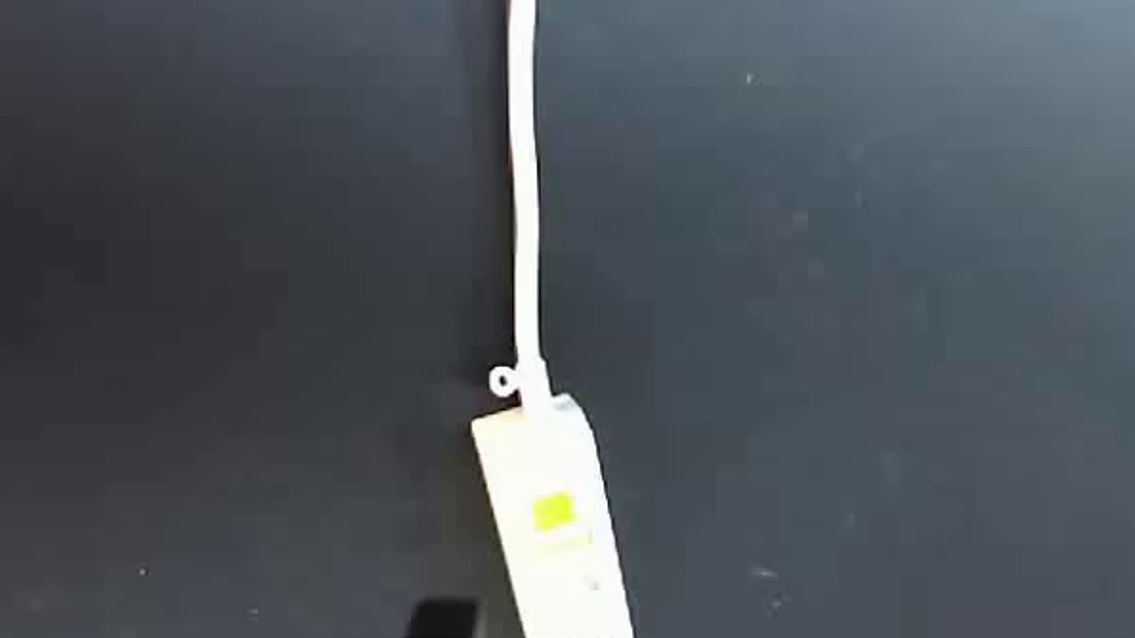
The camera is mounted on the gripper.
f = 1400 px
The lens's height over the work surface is 0.569 m.
